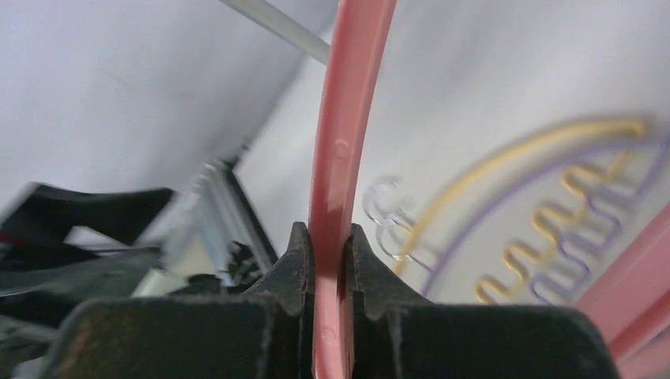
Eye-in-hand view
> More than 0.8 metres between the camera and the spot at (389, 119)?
No
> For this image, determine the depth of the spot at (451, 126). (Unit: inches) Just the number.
15.6
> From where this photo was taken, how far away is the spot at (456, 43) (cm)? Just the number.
40.4
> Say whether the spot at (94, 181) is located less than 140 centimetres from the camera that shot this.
Yes
